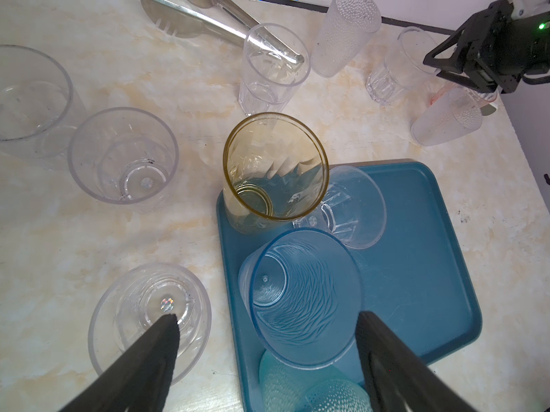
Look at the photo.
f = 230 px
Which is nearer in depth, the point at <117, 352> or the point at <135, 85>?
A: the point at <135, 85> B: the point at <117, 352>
B
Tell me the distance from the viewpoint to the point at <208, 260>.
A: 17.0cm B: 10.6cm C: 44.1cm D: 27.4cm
D
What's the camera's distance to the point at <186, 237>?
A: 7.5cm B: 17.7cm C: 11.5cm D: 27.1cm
D
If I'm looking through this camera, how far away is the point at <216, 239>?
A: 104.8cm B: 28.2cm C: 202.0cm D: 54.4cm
B
